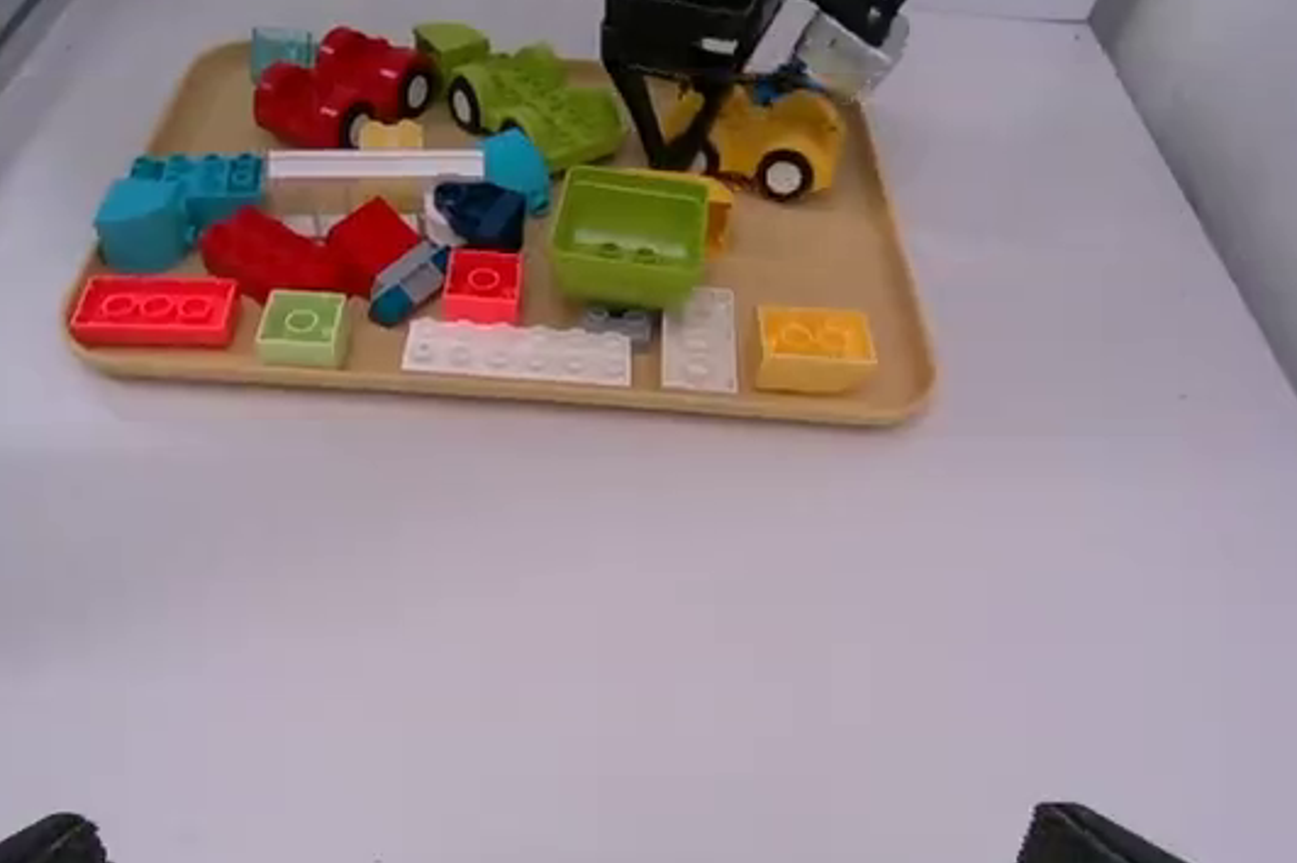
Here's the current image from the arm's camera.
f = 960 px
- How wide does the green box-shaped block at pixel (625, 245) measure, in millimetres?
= 66
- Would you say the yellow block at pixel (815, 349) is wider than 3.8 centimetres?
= Yes.
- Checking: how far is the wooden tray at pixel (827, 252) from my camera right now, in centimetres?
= 47.7
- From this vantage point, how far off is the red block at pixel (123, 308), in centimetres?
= 41.3
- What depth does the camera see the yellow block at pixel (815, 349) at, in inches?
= 15.9
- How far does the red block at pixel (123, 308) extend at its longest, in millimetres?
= 69
